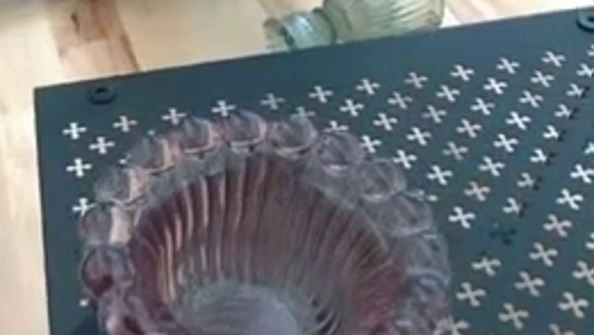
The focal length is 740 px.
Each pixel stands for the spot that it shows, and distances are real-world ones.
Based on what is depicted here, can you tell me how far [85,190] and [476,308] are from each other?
0.369ft

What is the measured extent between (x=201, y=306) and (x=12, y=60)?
1.326ft

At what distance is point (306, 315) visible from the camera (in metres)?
0.100

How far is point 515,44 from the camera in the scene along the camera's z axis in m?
0.269

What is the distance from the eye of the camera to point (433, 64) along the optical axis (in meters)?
0.260

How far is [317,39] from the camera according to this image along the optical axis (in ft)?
1.461

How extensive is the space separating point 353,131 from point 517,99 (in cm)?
5.5

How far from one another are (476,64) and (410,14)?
0.201 m

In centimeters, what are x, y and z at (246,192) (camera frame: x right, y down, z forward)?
(-0.7, 0.3, 9.8)

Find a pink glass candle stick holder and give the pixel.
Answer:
(249, 304)

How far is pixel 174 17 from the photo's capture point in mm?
494

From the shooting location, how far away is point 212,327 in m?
0.099

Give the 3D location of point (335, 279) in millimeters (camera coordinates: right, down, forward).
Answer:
(5, 14, 97)

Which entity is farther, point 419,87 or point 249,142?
point 419,87

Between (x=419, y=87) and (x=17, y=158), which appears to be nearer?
(x=419, y=87)

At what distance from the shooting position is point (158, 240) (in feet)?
0.298

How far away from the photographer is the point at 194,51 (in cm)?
47.0
